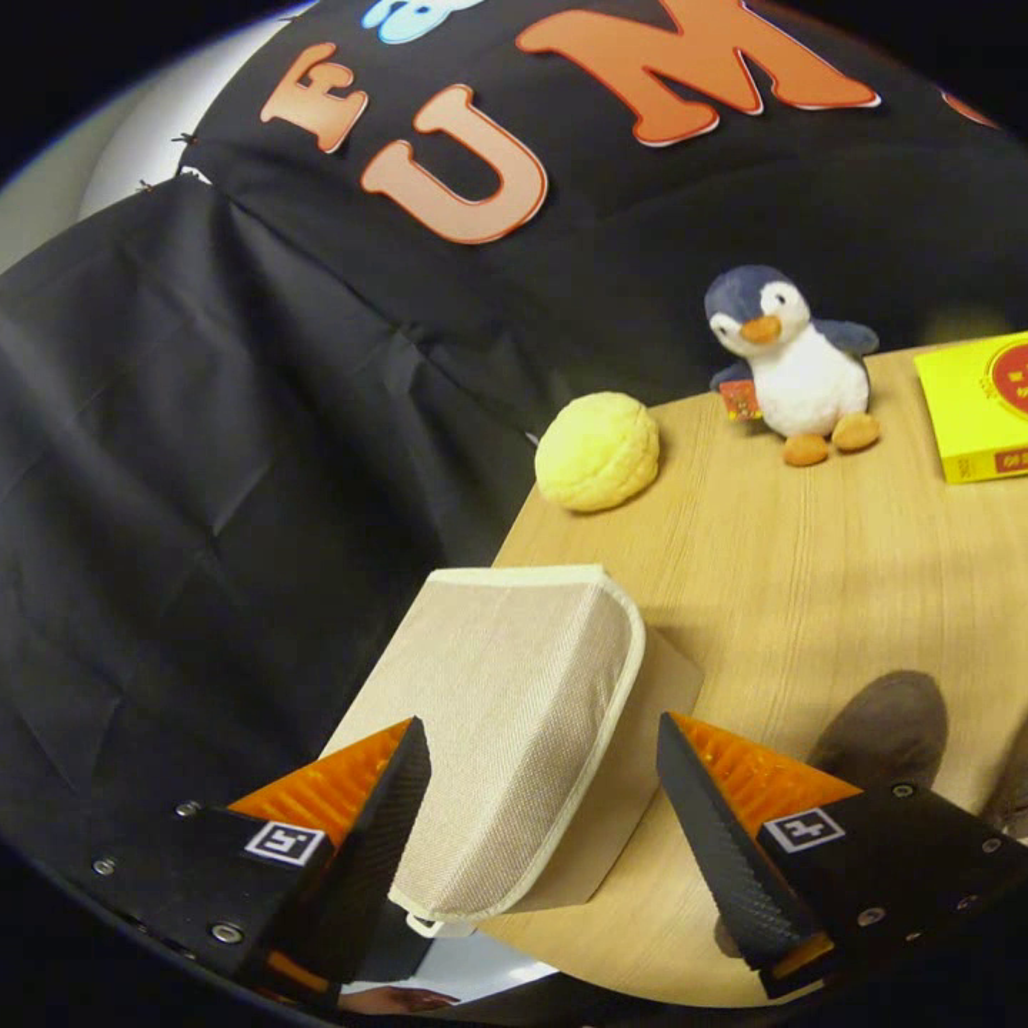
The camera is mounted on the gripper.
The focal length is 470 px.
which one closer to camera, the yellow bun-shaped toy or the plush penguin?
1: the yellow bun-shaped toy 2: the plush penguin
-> 2
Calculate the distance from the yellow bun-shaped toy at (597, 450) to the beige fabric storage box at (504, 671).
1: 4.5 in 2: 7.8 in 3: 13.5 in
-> 3
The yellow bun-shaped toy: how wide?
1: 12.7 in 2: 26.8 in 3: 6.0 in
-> 3
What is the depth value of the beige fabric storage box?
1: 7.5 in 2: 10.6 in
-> 2
